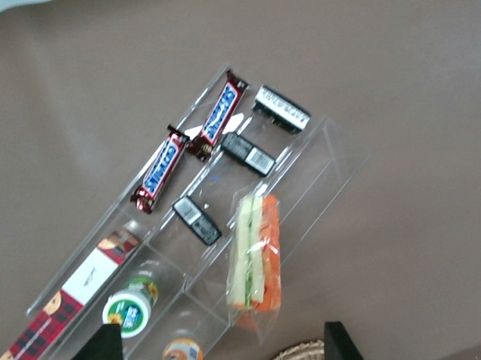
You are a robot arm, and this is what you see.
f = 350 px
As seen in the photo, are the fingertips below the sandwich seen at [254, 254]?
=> yes
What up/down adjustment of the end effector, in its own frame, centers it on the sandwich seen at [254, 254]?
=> 3cm down
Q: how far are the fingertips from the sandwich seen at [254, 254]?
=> 22cm
